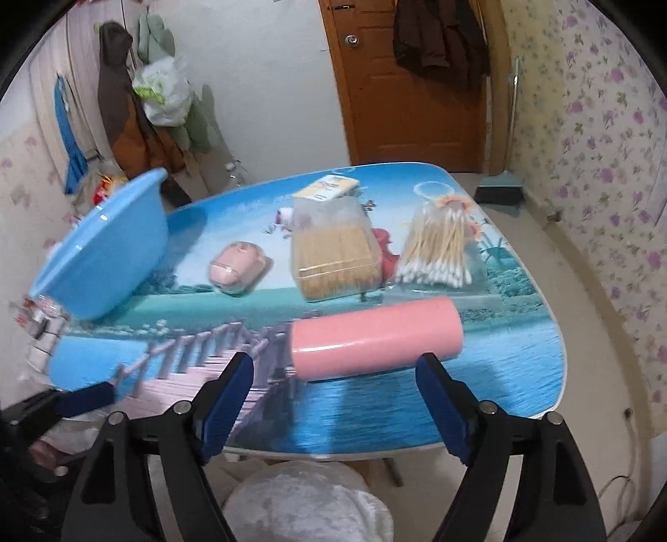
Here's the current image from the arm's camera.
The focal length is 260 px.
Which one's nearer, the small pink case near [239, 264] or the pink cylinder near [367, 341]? The pink cylinder.
